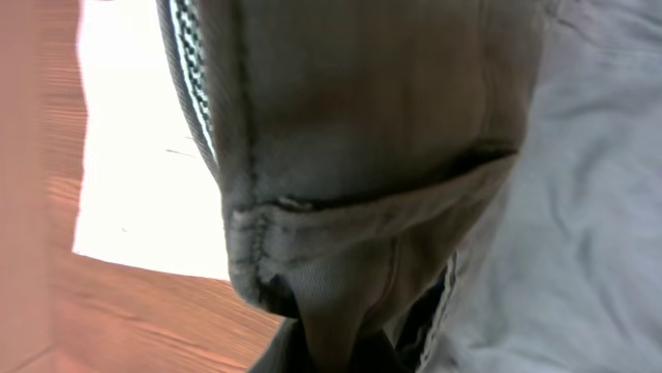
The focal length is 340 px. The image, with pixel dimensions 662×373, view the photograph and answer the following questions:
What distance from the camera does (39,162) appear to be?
1.564ft

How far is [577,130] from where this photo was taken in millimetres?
226

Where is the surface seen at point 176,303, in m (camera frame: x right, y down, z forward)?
(-0.191, 0.140, 0.407)

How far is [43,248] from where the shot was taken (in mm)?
499

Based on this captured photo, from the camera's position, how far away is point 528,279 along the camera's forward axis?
249mm

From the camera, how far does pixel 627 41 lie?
0.21 m

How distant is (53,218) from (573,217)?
0.64 meters

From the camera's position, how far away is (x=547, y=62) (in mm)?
224

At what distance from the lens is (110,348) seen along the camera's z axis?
1.555 ft

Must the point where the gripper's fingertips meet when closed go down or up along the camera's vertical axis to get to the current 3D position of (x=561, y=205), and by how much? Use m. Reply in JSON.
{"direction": "up", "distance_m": 0.021}

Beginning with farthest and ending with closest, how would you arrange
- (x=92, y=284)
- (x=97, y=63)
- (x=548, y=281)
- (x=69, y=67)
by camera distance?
(x=92, y=284) > (x=69, y=67) > (x=97, y=63) > (x=548, y=281)

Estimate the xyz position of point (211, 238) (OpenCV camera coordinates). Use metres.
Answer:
(-0.122, 0.051, 0.338)

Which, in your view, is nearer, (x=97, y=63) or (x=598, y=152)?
(x=598, y=152)

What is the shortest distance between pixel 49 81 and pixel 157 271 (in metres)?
0.31

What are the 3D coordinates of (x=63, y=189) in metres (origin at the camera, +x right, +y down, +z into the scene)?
(-0.381, 0.002, 0.471)

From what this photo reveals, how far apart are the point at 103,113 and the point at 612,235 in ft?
1.55

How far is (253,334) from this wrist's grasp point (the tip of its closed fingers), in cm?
30.9

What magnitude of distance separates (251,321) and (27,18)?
0.49 metres

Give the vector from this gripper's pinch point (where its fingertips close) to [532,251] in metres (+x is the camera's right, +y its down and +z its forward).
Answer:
(0.148, 0.013, 0.151)

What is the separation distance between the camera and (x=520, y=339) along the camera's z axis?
0.840 feet

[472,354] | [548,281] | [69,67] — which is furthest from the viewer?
[69,67]

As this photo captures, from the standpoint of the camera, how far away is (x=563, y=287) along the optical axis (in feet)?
0.79

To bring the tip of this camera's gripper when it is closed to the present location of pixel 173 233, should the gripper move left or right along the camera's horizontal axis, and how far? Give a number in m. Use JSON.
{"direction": "left", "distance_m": 0.167}

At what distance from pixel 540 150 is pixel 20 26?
2.020 ft

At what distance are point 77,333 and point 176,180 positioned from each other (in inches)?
14.42

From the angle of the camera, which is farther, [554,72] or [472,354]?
[472,354]

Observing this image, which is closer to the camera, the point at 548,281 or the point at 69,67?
the point at 548,281
